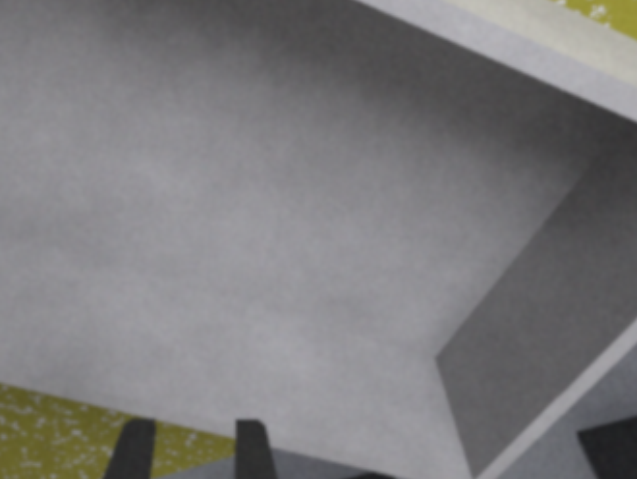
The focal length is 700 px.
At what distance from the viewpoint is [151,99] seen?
0.760 ft

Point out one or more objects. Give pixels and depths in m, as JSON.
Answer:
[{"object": "bin", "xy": [232, 145], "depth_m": 0.245}]

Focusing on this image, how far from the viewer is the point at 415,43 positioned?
0.231 meters

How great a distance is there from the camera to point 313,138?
0.247m

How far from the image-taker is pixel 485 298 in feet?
0.977

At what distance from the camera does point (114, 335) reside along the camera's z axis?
0.242 m

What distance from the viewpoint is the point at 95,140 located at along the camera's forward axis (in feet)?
0.780

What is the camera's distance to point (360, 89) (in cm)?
23.8

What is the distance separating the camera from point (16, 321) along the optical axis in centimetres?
22.6
